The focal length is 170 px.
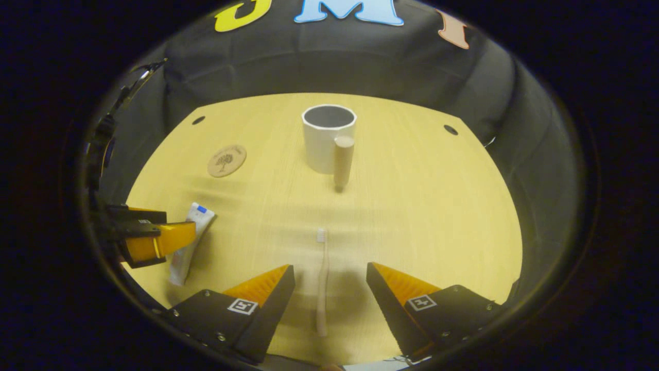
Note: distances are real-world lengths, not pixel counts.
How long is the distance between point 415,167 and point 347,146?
20.6 centimetres

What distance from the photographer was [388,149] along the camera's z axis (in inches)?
13.74

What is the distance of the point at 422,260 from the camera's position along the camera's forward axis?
0.205 meters

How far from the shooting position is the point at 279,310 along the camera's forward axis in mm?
81

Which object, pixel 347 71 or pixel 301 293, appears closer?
pixel 301 293

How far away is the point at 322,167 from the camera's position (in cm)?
28.9

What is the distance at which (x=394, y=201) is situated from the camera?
268 millimetres

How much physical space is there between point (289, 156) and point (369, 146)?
17.6 cm

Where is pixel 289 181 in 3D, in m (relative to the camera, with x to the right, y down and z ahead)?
(-0.073, -0.017, 0.288)

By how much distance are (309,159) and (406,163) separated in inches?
8.02

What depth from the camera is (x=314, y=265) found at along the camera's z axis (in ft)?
0.669

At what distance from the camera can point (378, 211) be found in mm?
256

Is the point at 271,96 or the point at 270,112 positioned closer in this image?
the point at 270,112

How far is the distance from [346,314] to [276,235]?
16.5 centimetres

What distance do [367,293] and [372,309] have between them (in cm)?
3.0

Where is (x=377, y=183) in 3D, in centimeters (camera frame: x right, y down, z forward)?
(8.5, -1.3, 29.1)

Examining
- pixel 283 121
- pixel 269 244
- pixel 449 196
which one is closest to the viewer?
pixel 269 244

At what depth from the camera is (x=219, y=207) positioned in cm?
24.9

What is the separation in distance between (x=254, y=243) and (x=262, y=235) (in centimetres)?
2.0

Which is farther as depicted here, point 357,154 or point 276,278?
point 357,154

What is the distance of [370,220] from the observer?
0.812ft

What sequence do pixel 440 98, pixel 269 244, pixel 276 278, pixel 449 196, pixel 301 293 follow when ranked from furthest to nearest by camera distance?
pixel 440 98 > pixel 449 196 > pixel 269 244 > pixel 301 293 > pixel 276 278

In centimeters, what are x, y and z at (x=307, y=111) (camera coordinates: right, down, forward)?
(-3.9, -15.4, 25.6)
